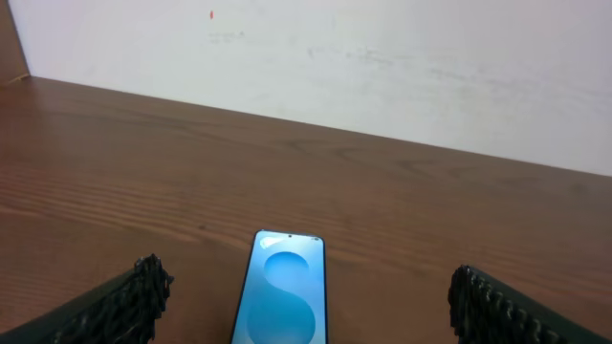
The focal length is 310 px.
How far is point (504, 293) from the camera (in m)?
0.075
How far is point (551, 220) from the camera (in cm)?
45.9
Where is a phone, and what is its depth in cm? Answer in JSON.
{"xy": [281, 314], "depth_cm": 25.2}
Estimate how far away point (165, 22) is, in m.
0.527
